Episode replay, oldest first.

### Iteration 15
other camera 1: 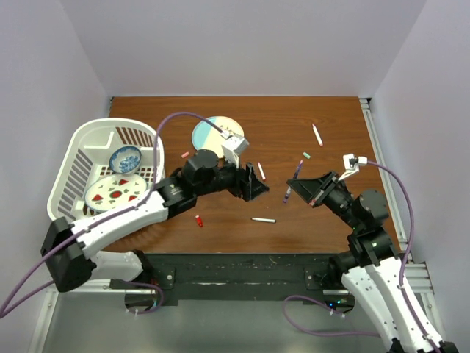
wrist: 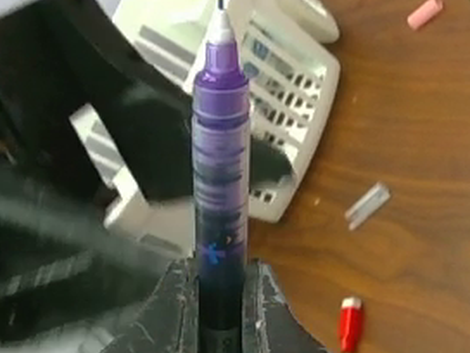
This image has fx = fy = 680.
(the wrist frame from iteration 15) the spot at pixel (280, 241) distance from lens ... 64 cm

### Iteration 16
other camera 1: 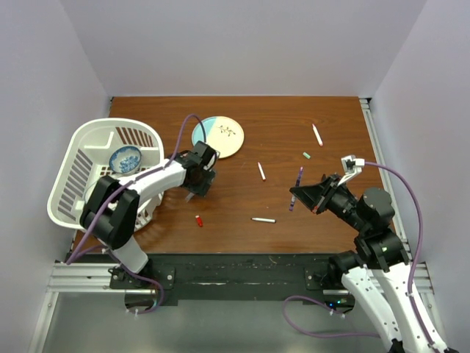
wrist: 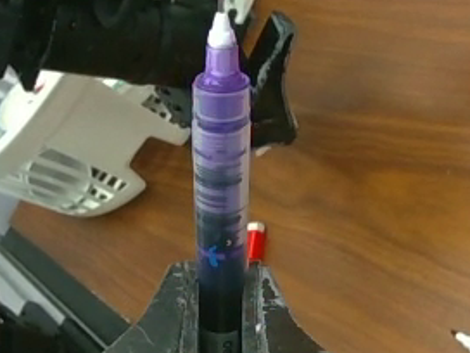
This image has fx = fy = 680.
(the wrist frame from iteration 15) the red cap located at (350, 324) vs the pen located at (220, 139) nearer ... the pen
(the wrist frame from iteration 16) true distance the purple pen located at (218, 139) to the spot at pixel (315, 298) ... 38 cm
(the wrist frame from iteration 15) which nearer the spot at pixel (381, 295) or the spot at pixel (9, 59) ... the spot at pixel (9, 59)
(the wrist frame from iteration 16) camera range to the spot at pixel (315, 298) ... 47 cm
